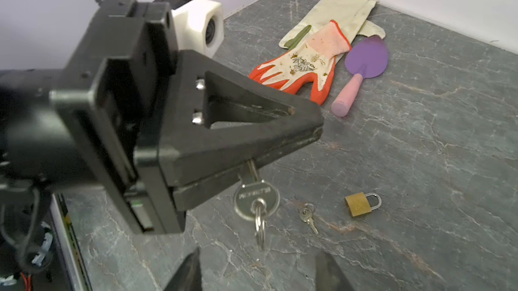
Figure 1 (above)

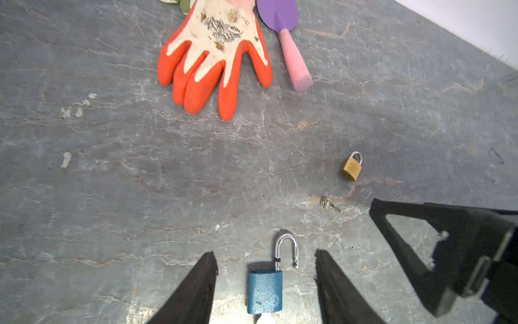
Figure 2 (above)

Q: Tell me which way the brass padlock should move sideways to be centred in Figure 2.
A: left
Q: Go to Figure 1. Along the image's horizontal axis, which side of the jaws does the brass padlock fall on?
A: right
